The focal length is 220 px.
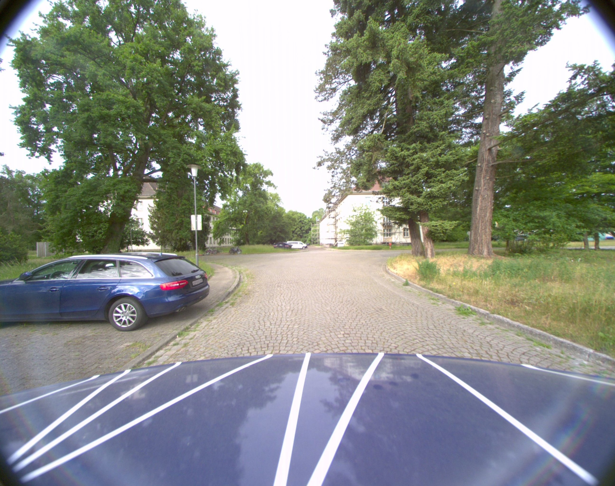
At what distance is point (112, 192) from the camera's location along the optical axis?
49.3 feet

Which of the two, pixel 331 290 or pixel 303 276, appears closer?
pixel 331 290

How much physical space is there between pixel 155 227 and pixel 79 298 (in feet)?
129

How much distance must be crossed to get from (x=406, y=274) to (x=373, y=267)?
4292 millimetres

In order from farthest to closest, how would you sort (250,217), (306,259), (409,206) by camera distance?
(250,217), (306,259), (409,206)

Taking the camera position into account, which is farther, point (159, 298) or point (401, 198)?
point (401, 198)

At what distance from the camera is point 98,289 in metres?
4.06

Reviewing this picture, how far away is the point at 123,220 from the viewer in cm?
1864

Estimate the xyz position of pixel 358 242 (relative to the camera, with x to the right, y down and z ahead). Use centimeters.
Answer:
(934, -62, 4042)

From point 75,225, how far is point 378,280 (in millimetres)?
20432

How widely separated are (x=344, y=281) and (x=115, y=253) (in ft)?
68.4

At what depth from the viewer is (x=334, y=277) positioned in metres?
10.0

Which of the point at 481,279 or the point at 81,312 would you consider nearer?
the point at 81,312

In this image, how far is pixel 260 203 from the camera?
195 feet

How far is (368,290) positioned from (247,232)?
169 ft

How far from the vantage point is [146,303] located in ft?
13.2

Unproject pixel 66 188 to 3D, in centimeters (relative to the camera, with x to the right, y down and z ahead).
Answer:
(-2125, -501, 1896)

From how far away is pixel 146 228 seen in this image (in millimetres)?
45181

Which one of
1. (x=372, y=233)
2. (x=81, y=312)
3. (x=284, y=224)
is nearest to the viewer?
(x=81, y=312)

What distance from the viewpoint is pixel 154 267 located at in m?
4.37

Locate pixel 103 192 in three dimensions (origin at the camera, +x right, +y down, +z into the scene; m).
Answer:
(-14.52, -3.71, 15.27)

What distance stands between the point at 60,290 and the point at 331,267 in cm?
1178

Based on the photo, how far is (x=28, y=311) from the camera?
3.96 m
